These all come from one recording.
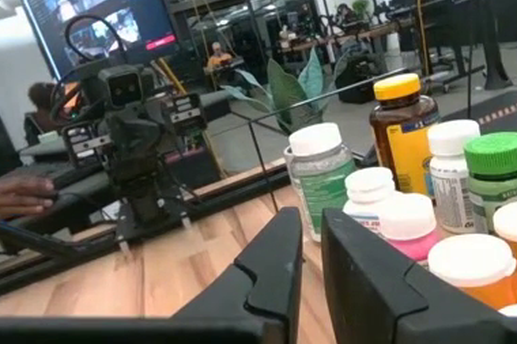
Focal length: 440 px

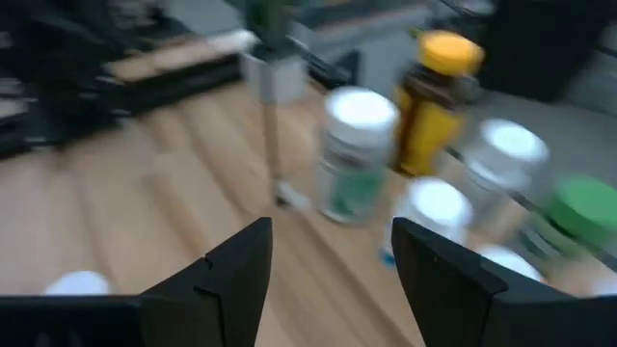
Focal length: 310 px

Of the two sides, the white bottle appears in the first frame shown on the right.
